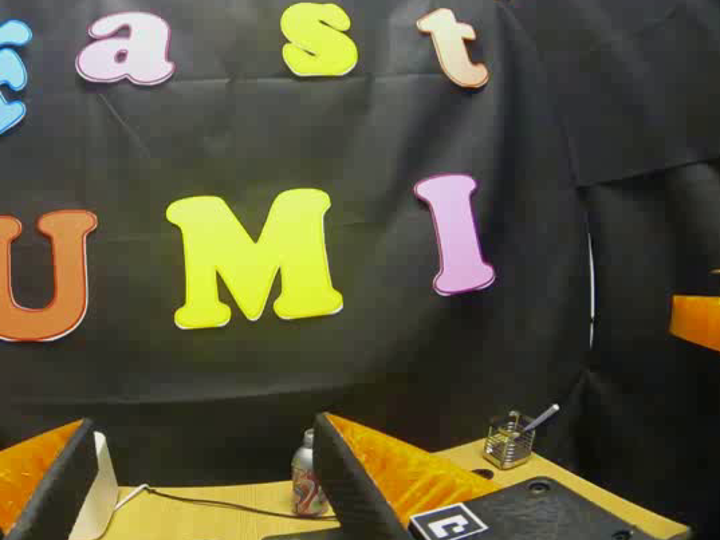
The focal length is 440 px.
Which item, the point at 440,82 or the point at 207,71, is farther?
the point at 440,82

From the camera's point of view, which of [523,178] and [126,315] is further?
[523,178]

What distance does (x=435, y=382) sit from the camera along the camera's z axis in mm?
888

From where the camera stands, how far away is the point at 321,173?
2.572ft

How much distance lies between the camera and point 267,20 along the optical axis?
73.9 cm

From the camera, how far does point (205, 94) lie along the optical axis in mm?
697

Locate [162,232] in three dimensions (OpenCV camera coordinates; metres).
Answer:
(-0.335, -0.072, 0.675)

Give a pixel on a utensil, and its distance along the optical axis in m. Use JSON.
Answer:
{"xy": [510, 437], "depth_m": 0.687}

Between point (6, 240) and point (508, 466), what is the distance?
3.387 ft

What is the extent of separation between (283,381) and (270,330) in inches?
4.49

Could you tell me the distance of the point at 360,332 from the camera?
816 mm

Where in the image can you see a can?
[307, 475]

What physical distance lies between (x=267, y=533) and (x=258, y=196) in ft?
2.154

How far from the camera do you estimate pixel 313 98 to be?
776 millimetres

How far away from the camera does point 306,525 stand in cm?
58.1

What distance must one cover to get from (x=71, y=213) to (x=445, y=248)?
731 millimetres

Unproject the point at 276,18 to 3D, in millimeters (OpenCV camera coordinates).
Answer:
(-131, -596, 747)

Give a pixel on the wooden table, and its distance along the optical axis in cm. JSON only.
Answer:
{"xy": [215, 521], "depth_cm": 57.4}

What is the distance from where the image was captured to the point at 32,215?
1.914ft

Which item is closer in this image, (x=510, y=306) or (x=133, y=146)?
(x=133, y=146)
